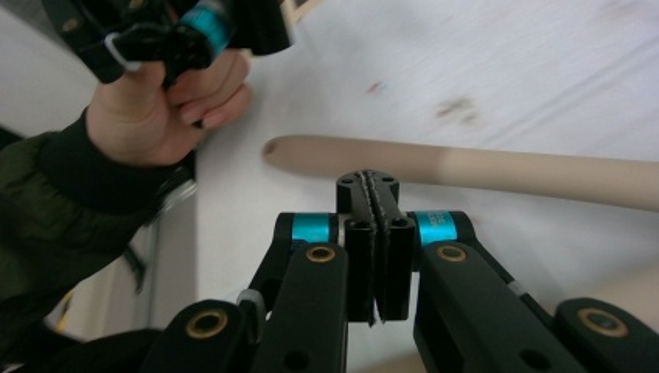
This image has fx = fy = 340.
The range from the camera to the point at (555, 195) is 11.4 centimetres.
Seen from the camera, the point at (240, 137) lies at a depth of 24.7 centimetres.
Checking the point at (572, 52) against the point at (642, 219), the farther from the camera turns out to be the point at (572, 52).
The 3D distance between the point at (240, 137) and the point at (642, 219) comes to 22.2 centimetres.
